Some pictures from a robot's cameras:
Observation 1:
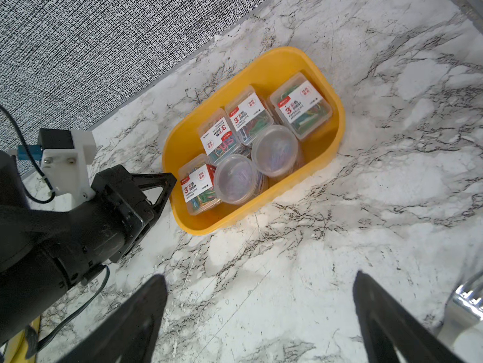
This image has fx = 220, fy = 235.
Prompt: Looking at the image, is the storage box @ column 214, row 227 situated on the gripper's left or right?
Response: left

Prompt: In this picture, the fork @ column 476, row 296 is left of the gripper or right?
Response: right

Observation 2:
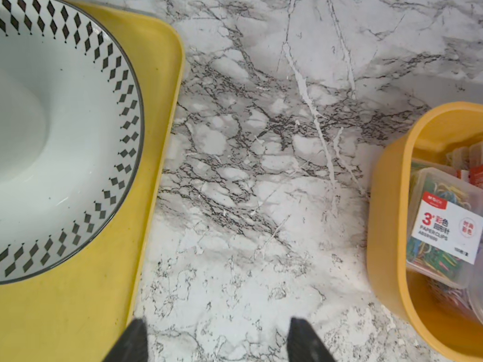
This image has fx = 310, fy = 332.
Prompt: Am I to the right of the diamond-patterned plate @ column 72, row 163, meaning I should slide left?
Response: yes

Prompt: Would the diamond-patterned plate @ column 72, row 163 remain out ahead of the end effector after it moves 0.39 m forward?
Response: no

